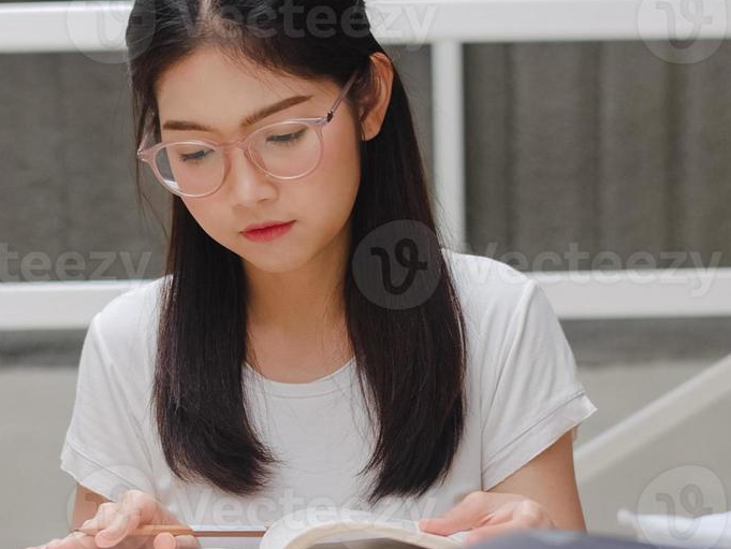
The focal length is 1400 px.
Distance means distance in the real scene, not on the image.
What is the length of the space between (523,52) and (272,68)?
5.01ft

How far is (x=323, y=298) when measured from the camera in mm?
1189

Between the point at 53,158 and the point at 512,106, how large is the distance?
0.83m

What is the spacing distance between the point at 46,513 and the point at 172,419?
1.59 metres

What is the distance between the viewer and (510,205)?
254 centimetres

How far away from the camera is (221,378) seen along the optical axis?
1135 millimetres

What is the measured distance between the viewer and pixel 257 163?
100cm

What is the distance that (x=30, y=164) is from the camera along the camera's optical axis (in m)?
2.52

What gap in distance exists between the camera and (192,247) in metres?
1.17

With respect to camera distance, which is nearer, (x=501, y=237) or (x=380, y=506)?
(x=380, y=506)

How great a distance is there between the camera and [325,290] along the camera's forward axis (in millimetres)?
1187

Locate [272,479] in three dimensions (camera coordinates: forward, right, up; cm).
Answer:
(113, -8, -17)

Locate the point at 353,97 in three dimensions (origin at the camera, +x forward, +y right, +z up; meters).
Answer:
(1.09, -0.01, 0.14)

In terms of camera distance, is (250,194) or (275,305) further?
(275,305)

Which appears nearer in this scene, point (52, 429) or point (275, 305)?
point (275, 305)

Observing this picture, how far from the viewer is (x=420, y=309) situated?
114cm

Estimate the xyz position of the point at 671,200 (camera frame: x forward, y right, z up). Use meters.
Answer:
(2.55, 0.55, 0.13)

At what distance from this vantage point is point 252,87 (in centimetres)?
101

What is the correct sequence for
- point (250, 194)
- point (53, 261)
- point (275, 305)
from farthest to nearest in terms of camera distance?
point (53, 261), point (275, 305), point (250, 194)

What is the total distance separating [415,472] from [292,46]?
35cm

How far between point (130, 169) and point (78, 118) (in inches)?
5.0

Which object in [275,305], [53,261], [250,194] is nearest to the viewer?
[250,194]

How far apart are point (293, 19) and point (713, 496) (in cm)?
171
